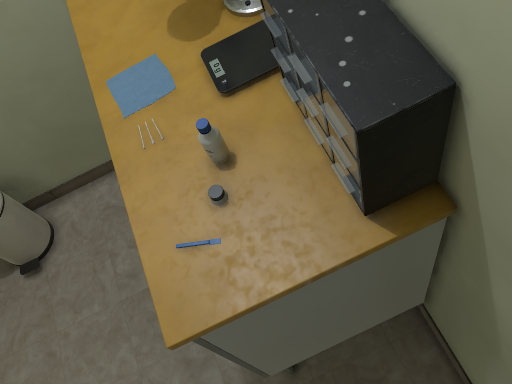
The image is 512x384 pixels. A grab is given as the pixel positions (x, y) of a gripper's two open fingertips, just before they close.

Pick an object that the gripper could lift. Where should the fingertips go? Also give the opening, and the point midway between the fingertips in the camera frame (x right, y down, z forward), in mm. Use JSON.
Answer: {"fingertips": [[197, 143], [220, 125]], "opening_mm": 61, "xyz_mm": [-99, -122, 992]}

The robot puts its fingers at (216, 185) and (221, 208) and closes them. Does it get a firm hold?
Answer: Yes

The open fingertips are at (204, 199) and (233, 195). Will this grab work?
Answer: Yes

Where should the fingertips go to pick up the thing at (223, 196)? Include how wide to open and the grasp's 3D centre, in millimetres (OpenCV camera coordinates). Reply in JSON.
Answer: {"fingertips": [[208, 204], [230, 189]], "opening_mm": 60, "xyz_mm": [-80, 11, 1026]}

